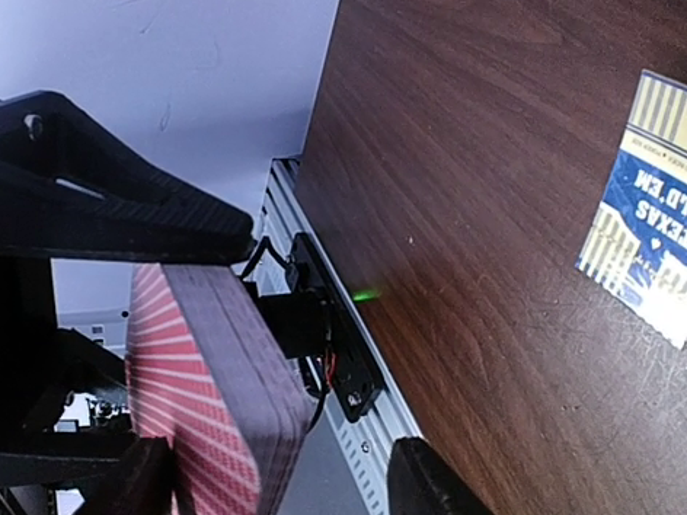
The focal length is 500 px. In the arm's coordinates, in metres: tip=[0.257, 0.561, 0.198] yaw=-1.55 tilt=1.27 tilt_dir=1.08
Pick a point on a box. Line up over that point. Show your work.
Box: pixel (657, 249)
Where the gripper would land: (668, 345)
Offset right in the picture ~ -0.006 m
Offset up in the picture ~ 0.037 m
Picture right, in the arm's axes = (cos(yaw), sin(yaw)) = (cos(-1.55), sin(-1.55)) = (0.021, -1.000)
Picture up, in the arm's axes = (-sin(yaw), cos(yaw)) = (1.000, 0.021)
Move = offset right * picture right + offset up * picture up = -0.006 * (0.021, -1.000) + 0.037 * (1.000, 0.021) = (0.037, 0.007) m
Goal = tip + move = (0.257, 0.561) + (0.037, 0.007) = (0.294, 0.568) m
Distance to move = sqrt(0.037**2 + 0.007**2) = 0.038 m
Lined up already (within 0.02 m)? 0.038 >= 0.02, so no
